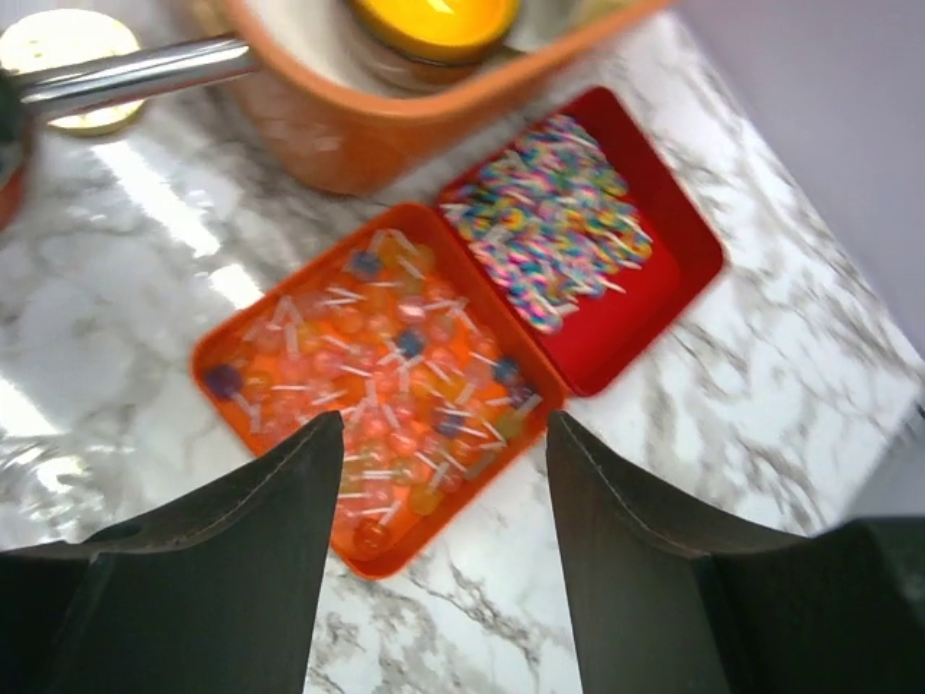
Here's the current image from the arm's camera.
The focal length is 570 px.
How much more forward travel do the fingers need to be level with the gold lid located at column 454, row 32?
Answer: Approximately 302 millimetres.
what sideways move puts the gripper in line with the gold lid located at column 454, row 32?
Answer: Right: 1 millimetre.
